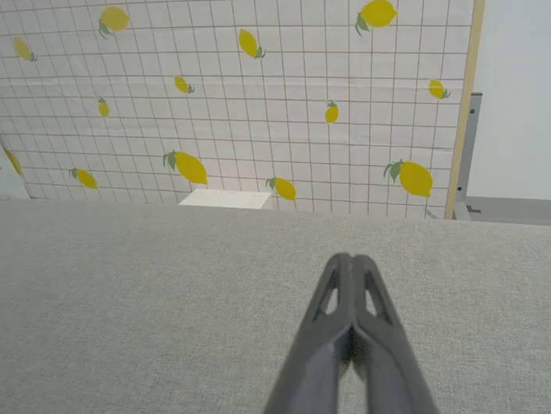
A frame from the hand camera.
What's the camera depth reading for pixel column 0, row 402? Use millimeters. No need to be exact. 267 mm.
What's the camera depth reading for pixel column 86, row 358? Use millimeters. No need to be exact. 289 mm.
What's the camera depth reading for pixel column 237, row 40? Use millimeters. No need to be exact. 889 mm.
What's the camera depth reading for pixel column 165, row 323? Use millimeters. No need to be exact. 311 mm.
What's the camera depth reading for pixel column 421, row 338? Use millimeters. No need to be exact. 259 mm.
What's the camera depth reading for pixel column 207, row 288? Use millimeters. No need to be exact. 343 mm.
